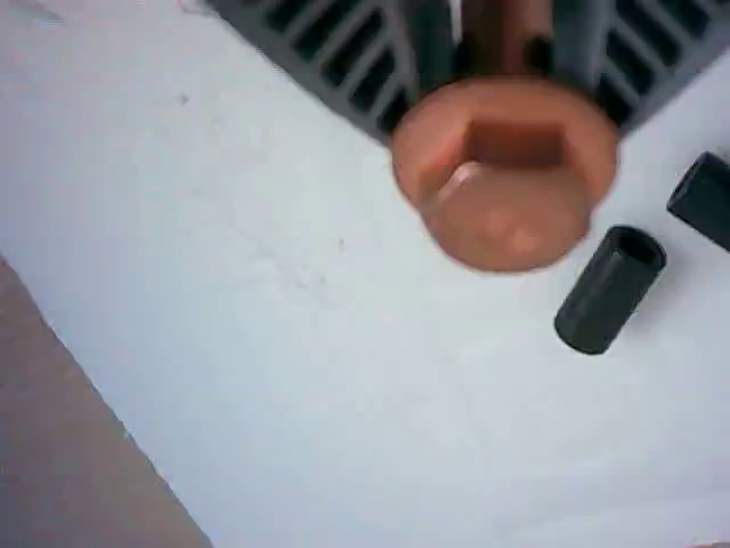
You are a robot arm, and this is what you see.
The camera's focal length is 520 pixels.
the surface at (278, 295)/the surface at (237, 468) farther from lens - The surface at (278, 295).
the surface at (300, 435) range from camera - 9.6 inches.
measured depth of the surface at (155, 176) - 9.8 inches.
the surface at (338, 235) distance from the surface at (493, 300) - 3.4 inches.
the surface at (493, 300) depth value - 10.3 inches.
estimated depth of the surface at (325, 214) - 10.2 inches.
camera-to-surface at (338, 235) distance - 10.3 inches.
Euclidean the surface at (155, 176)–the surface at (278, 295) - 3.3 inches.
